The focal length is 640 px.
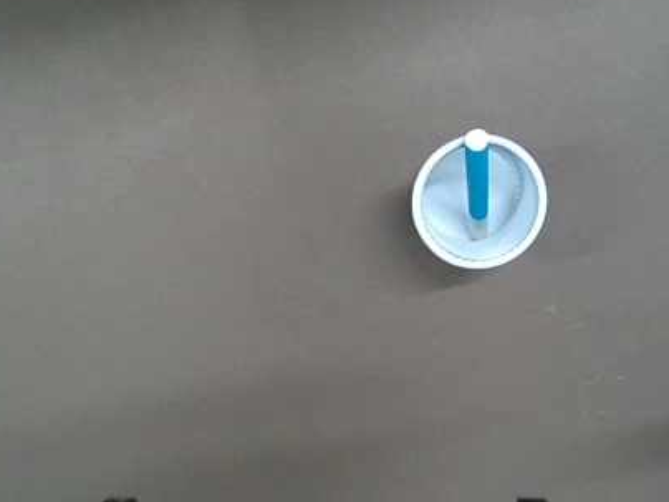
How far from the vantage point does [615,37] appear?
0.504m

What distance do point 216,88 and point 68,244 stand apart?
18.8 centimetres

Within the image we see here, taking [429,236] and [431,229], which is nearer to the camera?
[429,236]

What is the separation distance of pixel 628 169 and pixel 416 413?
0.887 feet

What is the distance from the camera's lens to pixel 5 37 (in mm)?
551

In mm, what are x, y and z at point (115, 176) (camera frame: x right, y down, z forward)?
(-186, -63, 557)

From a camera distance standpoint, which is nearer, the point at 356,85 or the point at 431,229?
the point at 431,229

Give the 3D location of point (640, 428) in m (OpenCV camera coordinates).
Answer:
(0.267, 0.155, 0.540)

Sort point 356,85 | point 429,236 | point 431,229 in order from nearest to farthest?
point 429,236 → point 431,229 → point 356,85

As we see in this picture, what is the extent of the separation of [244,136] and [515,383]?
312mm

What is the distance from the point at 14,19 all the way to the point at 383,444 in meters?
0.478

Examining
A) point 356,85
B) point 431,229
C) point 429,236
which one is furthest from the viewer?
point 356,85

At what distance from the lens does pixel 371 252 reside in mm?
543

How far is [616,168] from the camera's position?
20.29 inches

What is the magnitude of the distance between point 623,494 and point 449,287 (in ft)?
0.807

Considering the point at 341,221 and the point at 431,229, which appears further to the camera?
the point at 341,221

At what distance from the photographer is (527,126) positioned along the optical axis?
51.8 centimetres

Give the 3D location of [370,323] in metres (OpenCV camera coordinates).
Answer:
(0.031, 0.063, 0.551)

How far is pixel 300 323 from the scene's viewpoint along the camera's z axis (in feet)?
1.828

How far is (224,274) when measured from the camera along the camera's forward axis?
1.831 feet

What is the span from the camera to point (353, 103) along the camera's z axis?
1.738 ft

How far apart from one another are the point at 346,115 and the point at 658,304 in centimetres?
30.4

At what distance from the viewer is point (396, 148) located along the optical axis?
20.90 inches
